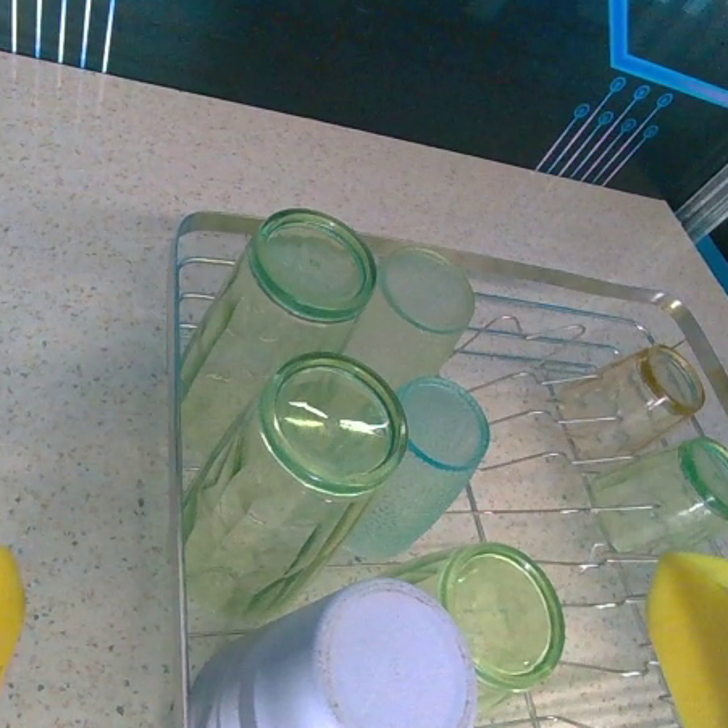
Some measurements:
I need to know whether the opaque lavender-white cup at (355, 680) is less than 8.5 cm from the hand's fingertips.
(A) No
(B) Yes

(A) No

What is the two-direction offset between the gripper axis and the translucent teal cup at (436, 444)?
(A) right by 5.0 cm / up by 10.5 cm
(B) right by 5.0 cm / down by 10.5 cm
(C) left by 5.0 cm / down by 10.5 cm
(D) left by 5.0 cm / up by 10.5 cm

(B) right by 5.0 cm / down by 10.5 cm

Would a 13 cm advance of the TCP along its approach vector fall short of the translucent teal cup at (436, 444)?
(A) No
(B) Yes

(B) Yes

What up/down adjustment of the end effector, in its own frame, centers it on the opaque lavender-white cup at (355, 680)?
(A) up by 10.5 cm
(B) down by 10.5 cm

(B) down by 10.5 cm

